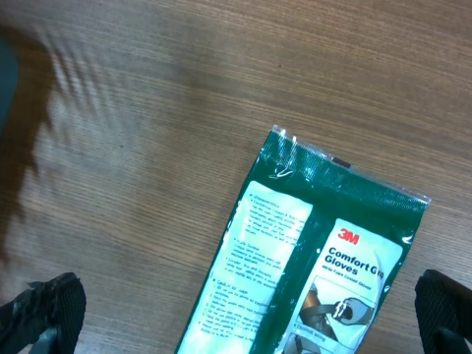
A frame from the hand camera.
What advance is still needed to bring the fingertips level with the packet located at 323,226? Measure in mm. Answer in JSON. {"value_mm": 130}
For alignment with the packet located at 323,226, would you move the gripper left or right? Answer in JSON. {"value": "right"}
